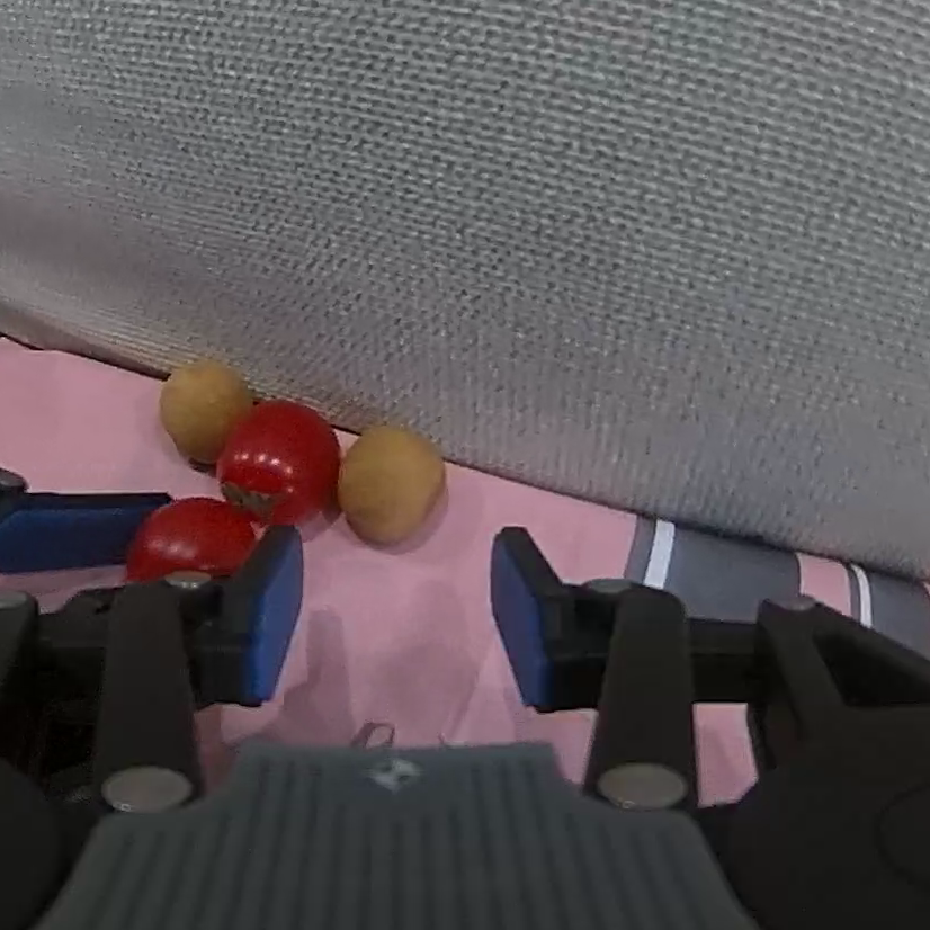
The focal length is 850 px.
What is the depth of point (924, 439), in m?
0.15
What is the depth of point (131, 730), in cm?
6.4
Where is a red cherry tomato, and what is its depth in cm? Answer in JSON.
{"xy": [282, 454], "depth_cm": 19.5}
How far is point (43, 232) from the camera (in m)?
0.21
